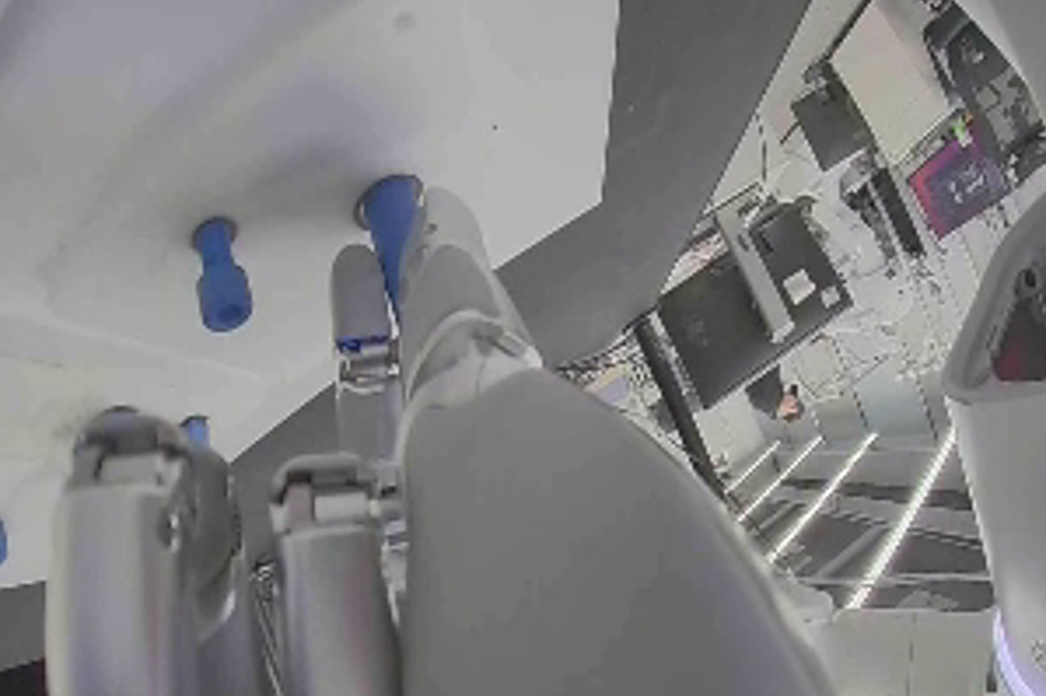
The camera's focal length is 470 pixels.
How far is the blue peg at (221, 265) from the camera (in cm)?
9.7
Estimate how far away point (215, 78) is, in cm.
7.1
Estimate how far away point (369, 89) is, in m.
0.10
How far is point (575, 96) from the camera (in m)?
0.15
